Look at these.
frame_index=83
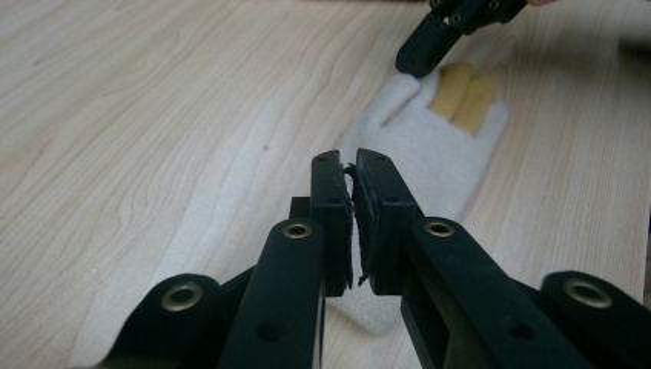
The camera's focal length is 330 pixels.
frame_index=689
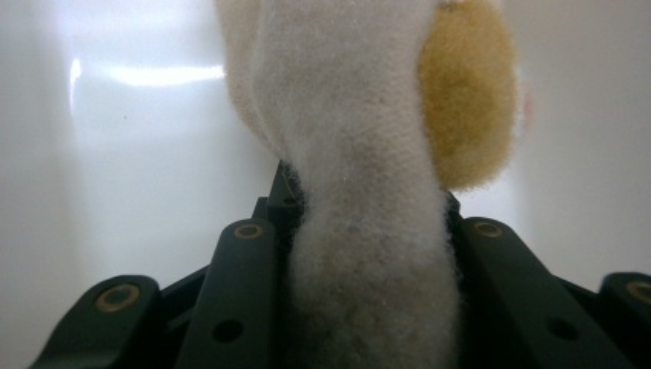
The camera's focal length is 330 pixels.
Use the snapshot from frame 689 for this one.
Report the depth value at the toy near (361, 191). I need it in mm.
about 68 millimeters
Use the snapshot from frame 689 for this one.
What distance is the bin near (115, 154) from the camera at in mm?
about 133 millimeters
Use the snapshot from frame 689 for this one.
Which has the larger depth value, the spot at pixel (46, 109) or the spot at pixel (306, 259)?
the spot at pixel (46, 109)
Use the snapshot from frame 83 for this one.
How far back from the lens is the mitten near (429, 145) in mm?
about 201 millimeters
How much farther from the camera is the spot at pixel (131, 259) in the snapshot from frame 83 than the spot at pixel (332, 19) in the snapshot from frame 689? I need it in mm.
109 millimeters
